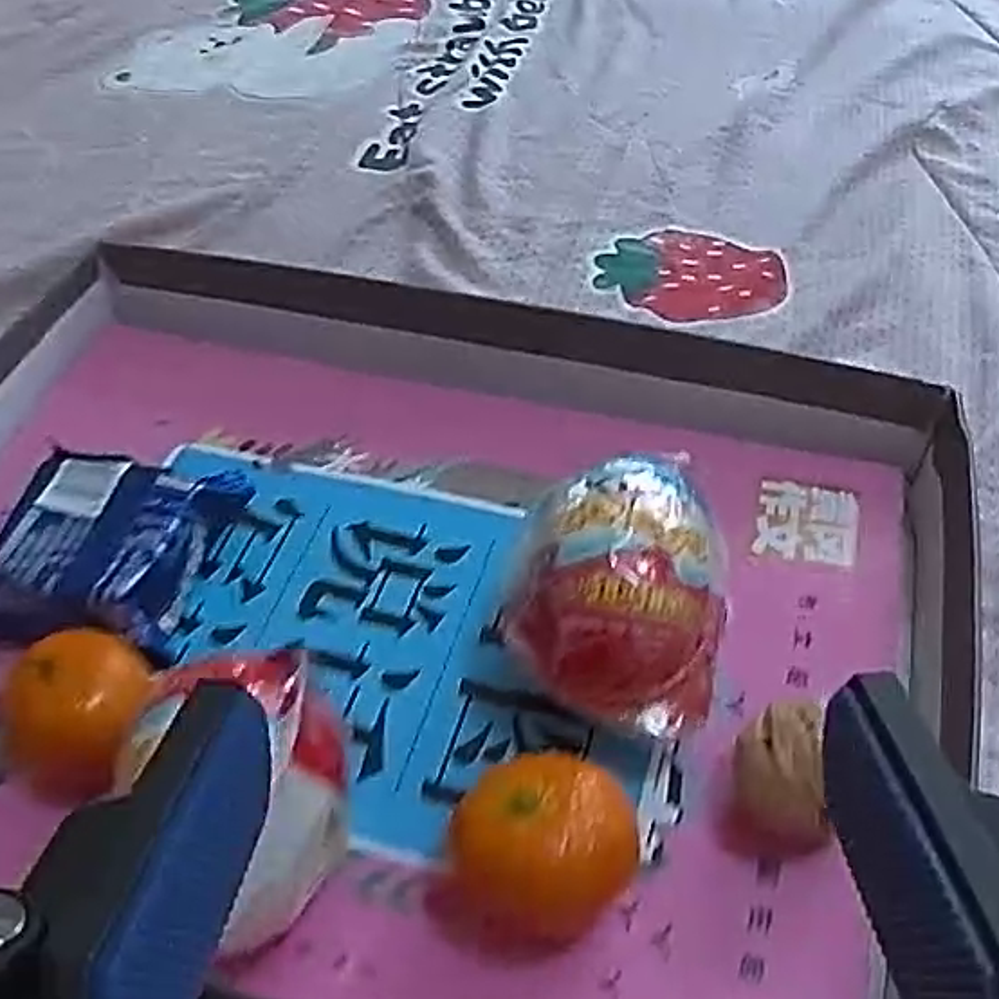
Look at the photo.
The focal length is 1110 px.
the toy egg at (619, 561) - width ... 2.0 inches
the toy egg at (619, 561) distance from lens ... 9.8 inches
